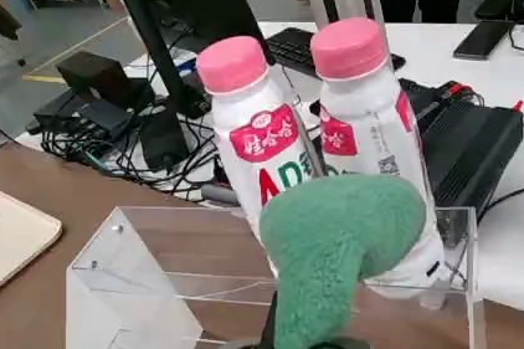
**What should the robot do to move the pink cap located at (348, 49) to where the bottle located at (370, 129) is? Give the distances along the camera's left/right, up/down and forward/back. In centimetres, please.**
1.3 cm right, then 4.1 cm down, then 1.9 cm forward.

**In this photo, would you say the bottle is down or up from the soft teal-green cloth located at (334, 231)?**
Up.

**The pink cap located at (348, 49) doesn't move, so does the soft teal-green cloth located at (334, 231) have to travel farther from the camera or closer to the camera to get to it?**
Farther.

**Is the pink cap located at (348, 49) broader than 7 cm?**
No.

